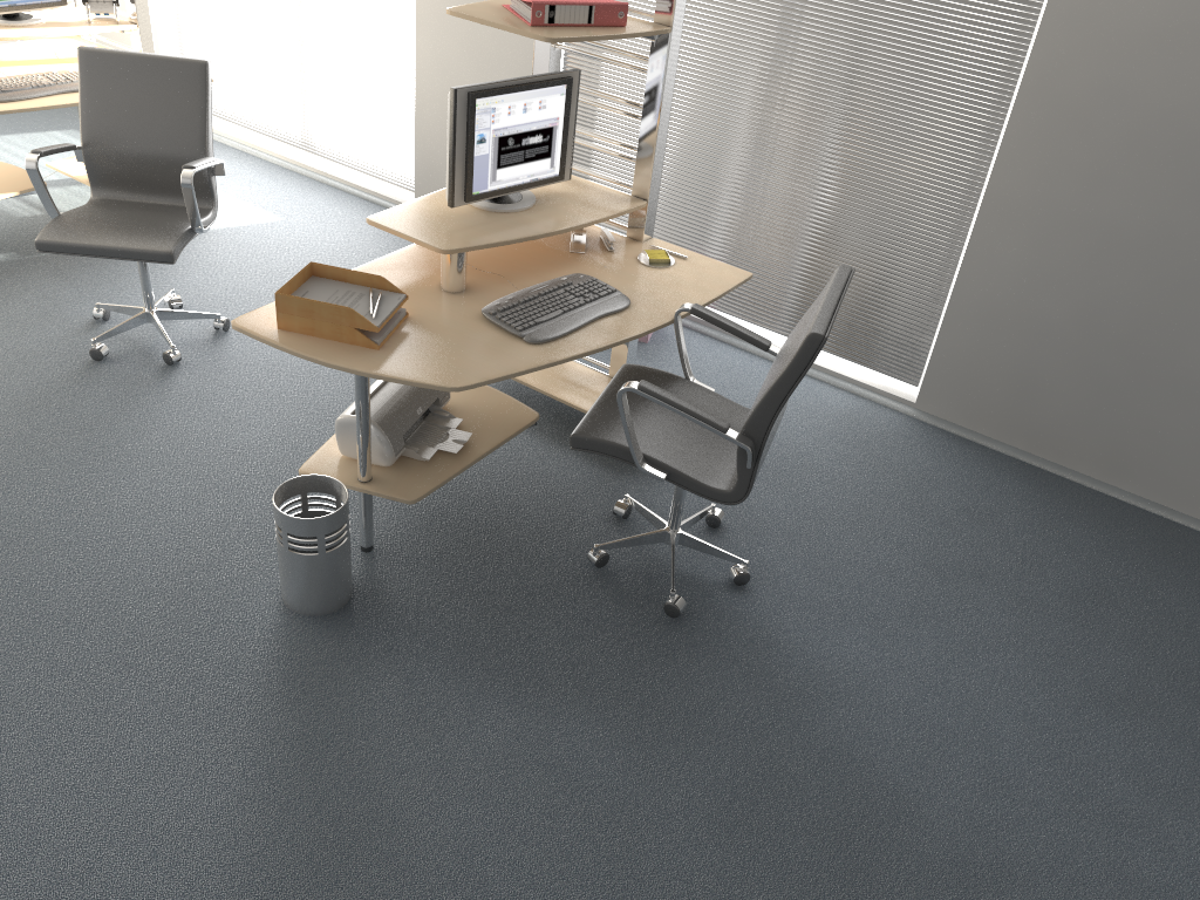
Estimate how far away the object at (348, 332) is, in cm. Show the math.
Edges: (277, 325), (403, 319)
Actual size ≈ 36.9 cm
Size in the image = √((403 − 277)² + (325 − 319)²) = 126 px
Focal length ≈ 1040 px
Depth = focal length × actual size / size in the image = 1040 × 36.9 / 126 = 304.6 cm
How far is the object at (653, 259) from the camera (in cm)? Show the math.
Edges: (637, 258), (673, 258)
Actual size ≈ 12.6 cm
Size in the image = 673 − 637 = 36 px
Depth = focal length × actual size / size in the image = 1040 × 12.6 / 36 = 364.0 cm
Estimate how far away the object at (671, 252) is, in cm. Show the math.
Edges: (651, 246), (687, 258)
Actual size ≈ 13.5 cm
Size in the image = √((687 − 651)² + (258 − 246)²) = 38 px
Depth = focal length × actual size / size in the image = 1040 × 13.5 / 38 = 369.5 cm
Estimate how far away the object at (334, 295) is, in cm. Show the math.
Edges: (282, 285), (397, 308)
Actual size ≈ 33.9 cm
Size in the image = √((397 − 282)² + (308 − 285)²) = 117 px
Depth = focal length × actual size / size in the image = 1040 × 33.9 / 117 = 301.3 cm
